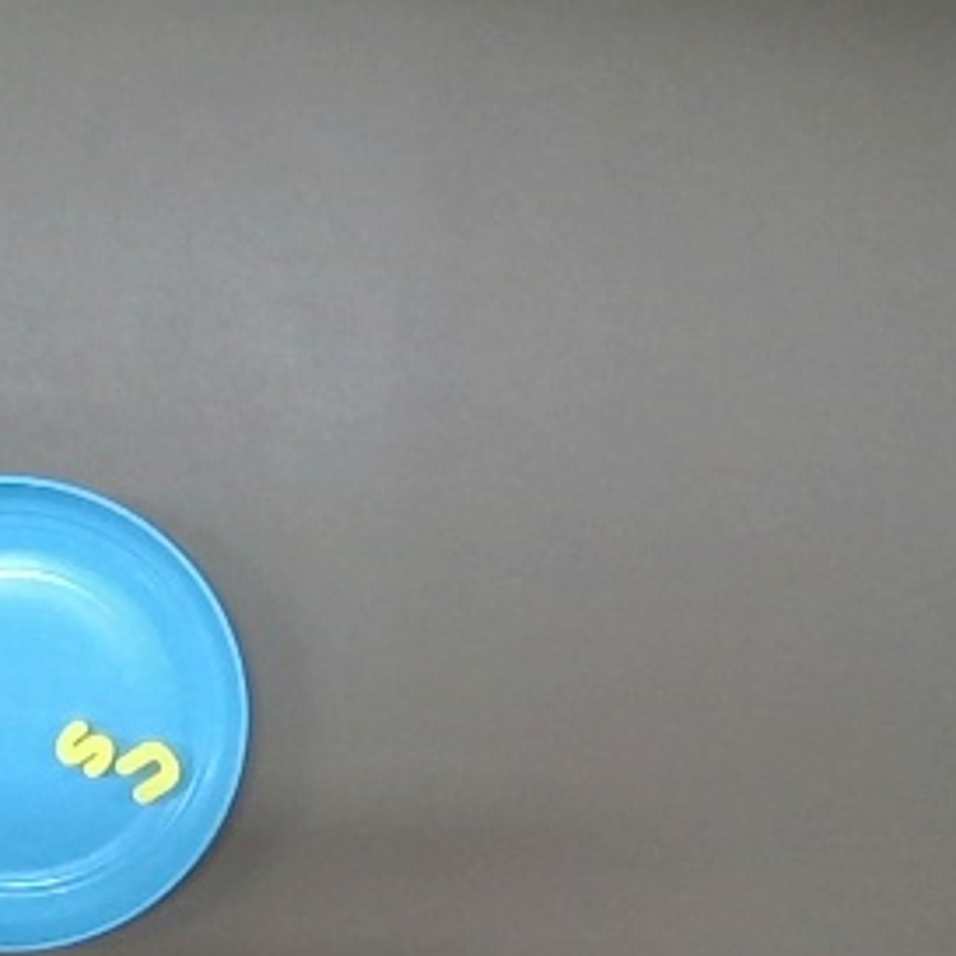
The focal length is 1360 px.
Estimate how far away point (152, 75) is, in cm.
56.7
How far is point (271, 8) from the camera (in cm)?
56.9
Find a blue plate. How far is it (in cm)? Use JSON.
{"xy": [5, 709], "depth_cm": 57.6}
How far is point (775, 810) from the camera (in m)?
0.61
